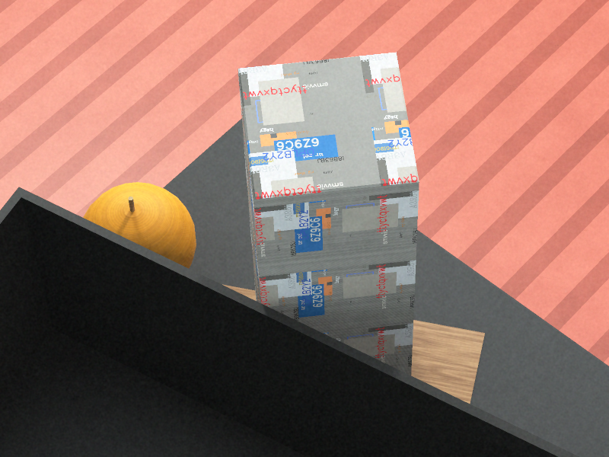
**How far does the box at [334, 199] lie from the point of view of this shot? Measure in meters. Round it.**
0.86

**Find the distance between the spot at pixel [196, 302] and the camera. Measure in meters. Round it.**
0.94

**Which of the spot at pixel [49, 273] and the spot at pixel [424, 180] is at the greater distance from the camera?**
spot at pixel [424, 180]

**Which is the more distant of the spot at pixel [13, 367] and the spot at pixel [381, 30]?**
spot at pixel [381, 30]

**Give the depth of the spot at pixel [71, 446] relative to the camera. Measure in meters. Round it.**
1.01

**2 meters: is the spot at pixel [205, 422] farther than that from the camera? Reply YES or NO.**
NO

